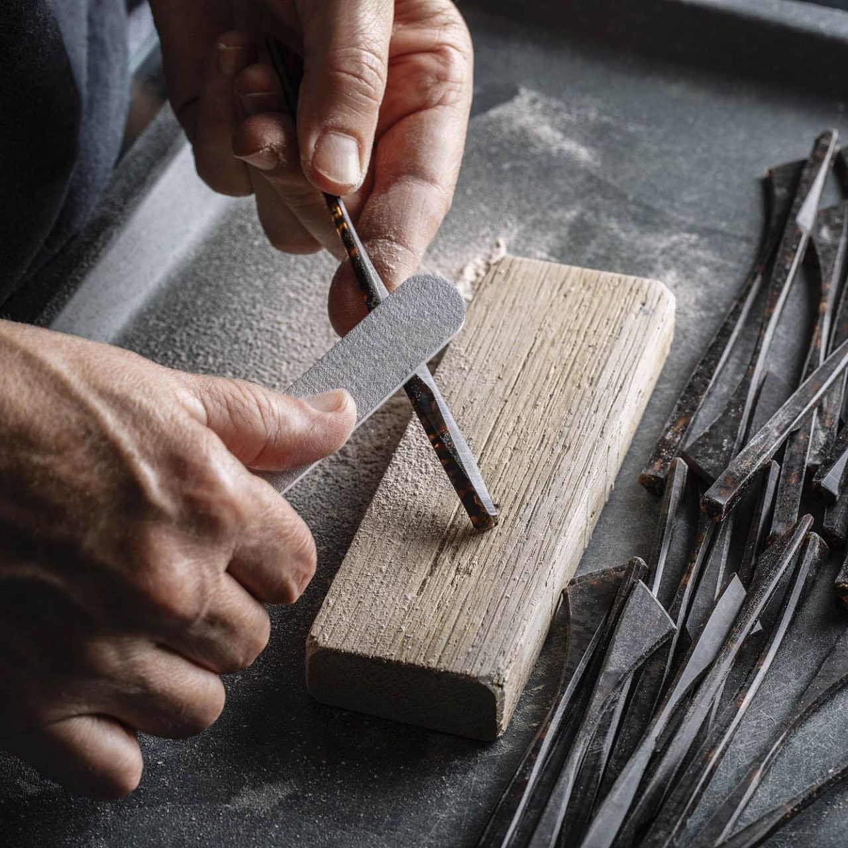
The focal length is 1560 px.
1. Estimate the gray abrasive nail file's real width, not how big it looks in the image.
I'd say 17 millimeters.
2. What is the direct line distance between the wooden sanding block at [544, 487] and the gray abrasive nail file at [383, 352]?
My estimate is 56 millimeters.
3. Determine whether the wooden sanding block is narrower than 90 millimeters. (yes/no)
yes
